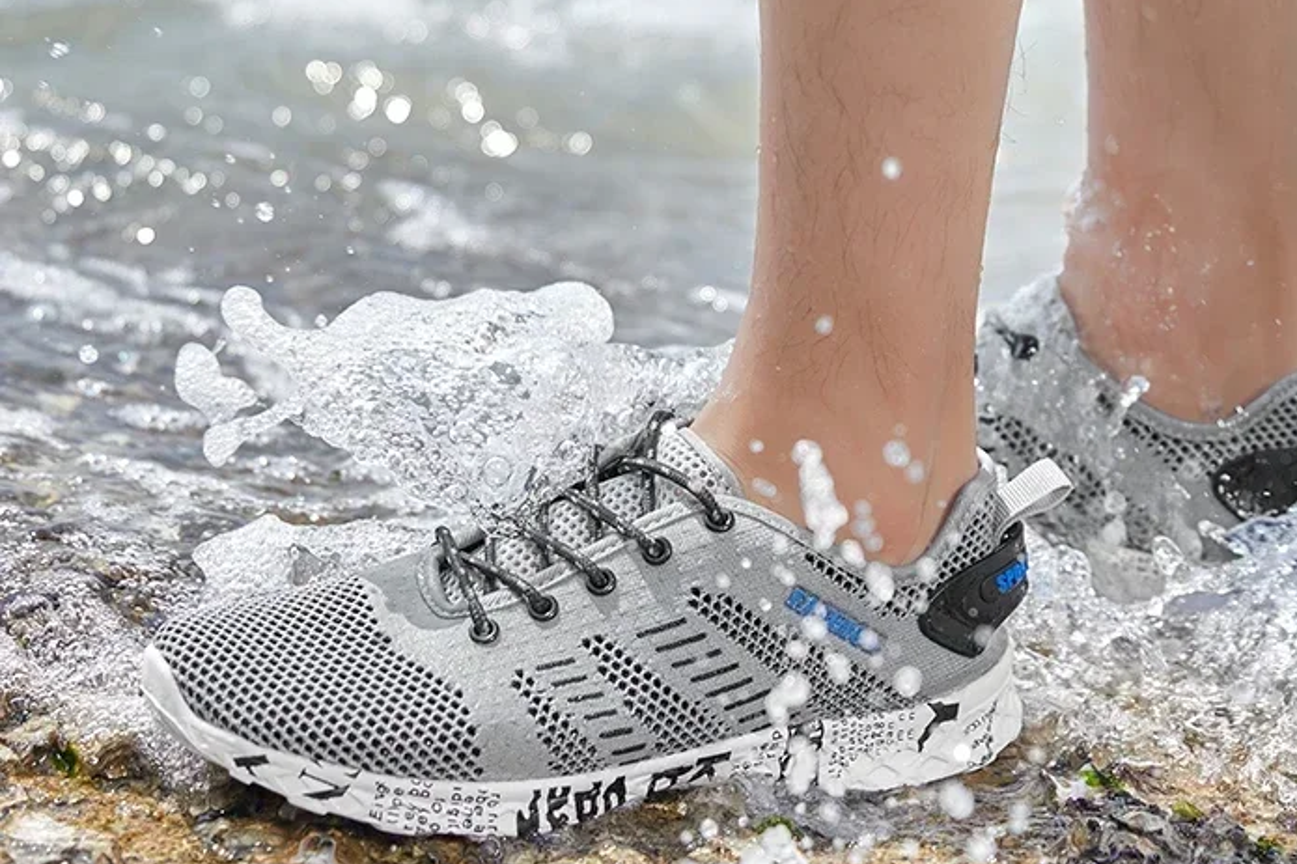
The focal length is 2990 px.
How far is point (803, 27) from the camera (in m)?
0.921
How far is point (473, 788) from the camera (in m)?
0.922
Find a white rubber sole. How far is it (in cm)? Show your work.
Pixel: (596, 794)
Edges: (185, 741), (1014, 734)
Size in the image = √((1014 - 185)² + (741 - 734)²) = 829 px
Actual size ≈ 26.3 cm
Distance = focal length · actual size / size in the image = 2990 · 26.3 / 829 = 94.9 cm
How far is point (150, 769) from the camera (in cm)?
94.1
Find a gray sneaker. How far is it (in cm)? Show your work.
Pixel: (614, 652)
Edges: (159, 704), (1025, 592)
Size in the image = √((1025 - 159)² + (704 - 592)²) = 873 px
Actual size ≈ 27.7 cm
Distance = focal length · actual size / size in the image = 2990 · 27.7 / 873 = 94.9 cm
